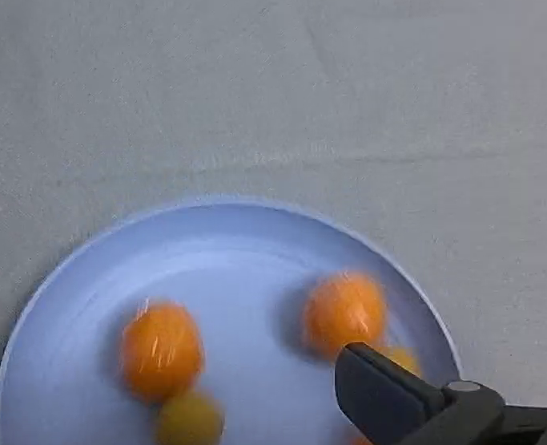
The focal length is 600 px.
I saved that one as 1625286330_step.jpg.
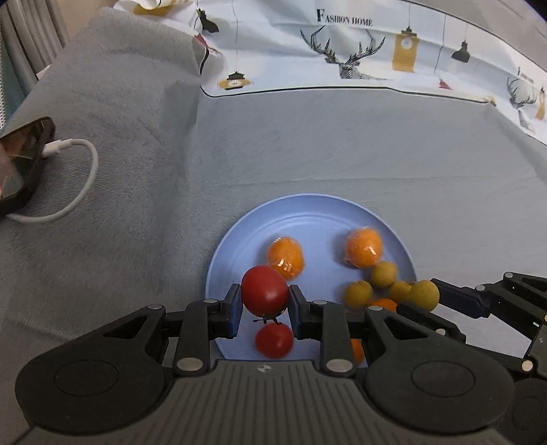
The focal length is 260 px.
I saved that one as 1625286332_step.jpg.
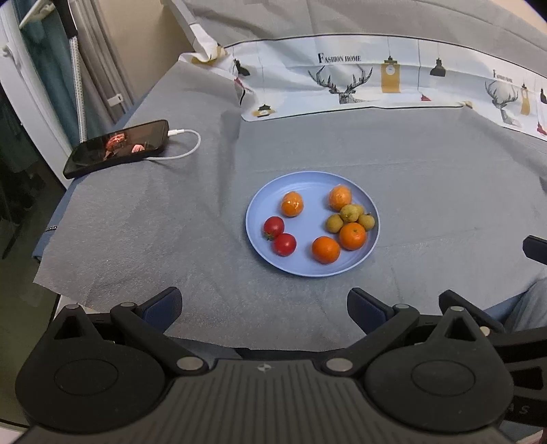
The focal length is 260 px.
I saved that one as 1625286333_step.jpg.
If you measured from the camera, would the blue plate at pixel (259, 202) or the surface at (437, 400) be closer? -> The surface at (437, 400)
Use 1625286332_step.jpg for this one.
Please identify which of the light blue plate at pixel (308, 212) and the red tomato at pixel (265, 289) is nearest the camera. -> The red tomato
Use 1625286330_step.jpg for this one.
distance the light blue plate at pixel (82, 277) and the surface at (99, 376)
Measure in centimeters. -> 4.5cm
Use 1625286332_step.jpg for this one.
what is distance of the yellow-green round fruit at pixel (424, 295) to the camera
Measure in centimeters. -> 15.5cm
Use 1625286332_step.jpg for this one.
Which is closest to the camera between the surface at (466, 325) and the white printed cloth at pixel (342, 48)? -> The surface at (466, 325)
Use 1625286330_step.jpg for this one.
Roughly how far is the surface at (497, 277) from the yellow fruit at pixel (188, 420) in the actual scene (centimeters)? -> 19.3cm
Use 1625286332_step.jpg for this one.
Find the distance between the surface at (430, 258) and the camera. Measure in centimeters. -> 25.3cm
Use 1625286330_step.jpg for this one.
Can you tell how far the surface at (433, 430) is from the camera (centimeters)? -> 8.8cm
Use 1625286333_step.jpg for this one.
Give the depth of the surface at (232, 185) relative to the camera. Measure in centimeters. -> 44.5cm
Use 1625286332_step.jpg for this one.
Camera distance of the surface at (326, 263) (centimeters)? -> 24.4cm
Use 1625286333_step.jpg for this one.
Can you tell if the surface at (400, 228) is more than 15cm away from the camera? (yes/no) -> Yes
